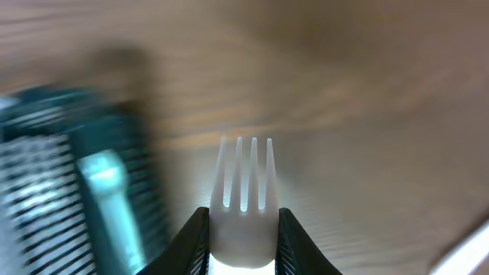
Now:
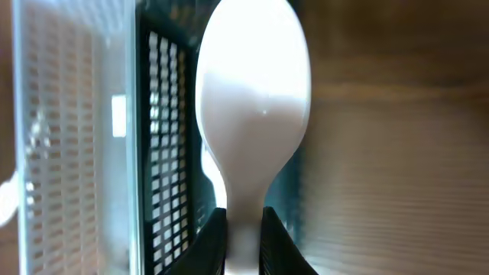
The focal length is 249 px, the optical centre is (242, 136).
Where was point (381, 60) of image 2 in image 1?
[219, 110]
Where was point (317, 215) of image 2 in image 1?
hidden
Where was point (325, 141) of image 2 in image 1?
[193, 183]
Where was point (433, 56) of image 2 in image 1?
[255, 101]
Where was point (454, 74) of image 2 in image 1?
[272, 112]
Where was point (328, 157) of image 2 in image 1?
[198, 195]
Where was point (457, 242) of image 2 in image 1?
hidden
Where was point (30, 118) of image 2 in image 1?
out of view
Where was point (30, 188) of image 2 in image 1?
out of view
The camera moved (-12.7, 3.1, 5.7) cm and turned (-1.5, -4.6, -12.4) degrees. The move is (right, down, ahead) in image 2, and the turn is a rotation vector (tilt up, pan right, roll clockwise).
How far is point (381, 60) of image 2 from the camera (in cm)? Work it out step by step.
In image 1: (219, 110)
Lens distortion: small
Corrected for the turn = (219, 110) rotated by (1.5, 4.6, 12.4) degrees = (246, 101)
Parallax in x = 246 - 381 = -135 px
Pixels from centre = 246 - 242 = 4 px
Depth = (focal length * move right - pixels from centre * move ahead) / parallax = (249 * (-12.7) - 4 * 5.7) / (-135) = (-3162.3 - 22.8) / (-135) = -3185.1 / (-135) = 23.6 cm
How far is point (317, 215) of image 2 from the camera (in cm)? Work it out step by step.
In image 1: hidden, so can't triangulate
Depth ≈ 24.7 cm
